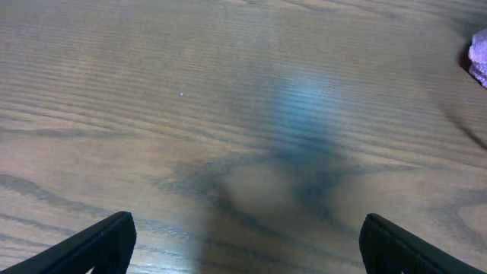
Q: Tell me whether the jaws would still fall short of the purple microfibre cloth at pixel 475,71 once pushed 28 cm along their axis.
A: no
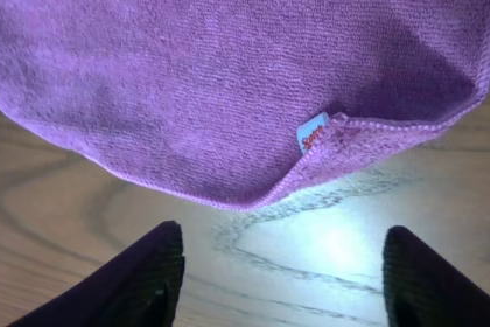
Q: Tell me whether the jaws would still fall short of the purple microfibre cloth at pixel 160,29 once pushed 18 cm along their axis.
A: no
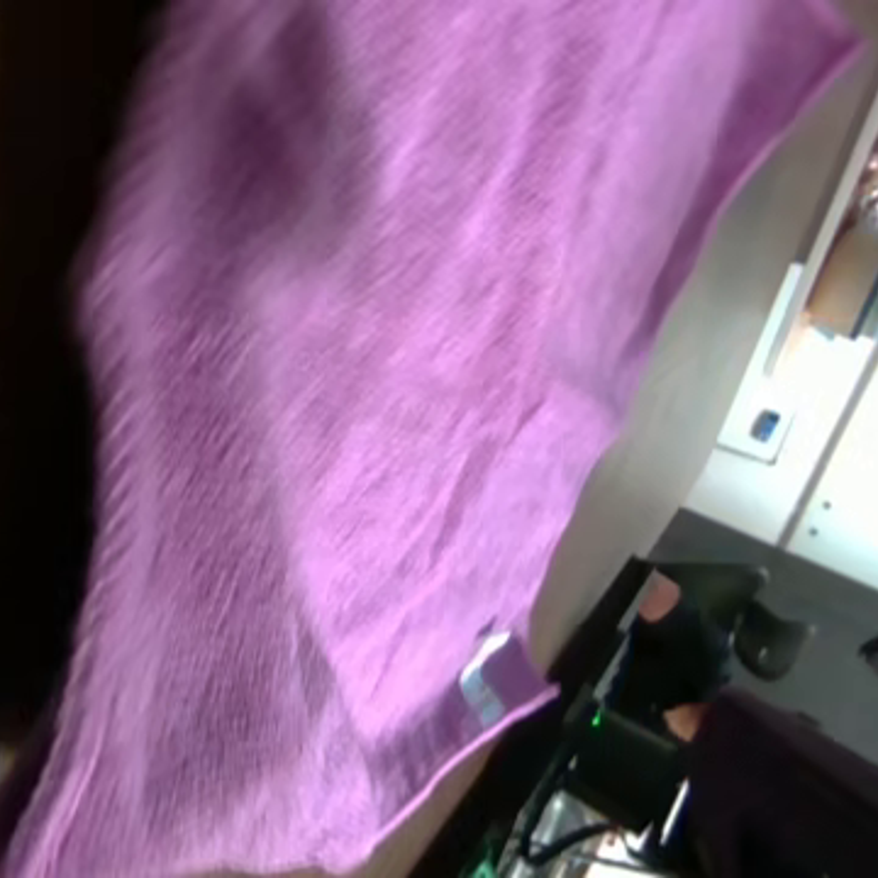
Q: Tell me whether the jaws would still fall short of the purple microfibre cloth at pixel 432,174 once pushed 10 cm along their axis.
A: no
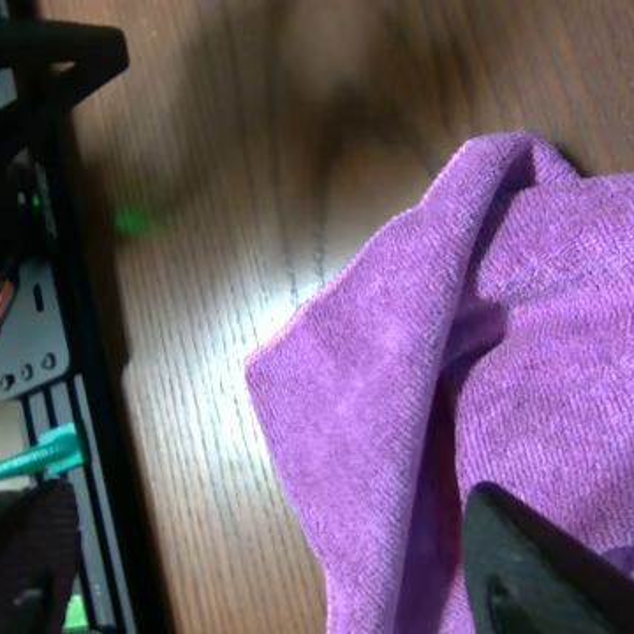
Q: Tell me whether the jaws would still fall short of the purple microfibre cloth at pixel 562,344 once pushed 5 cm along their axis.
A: yes
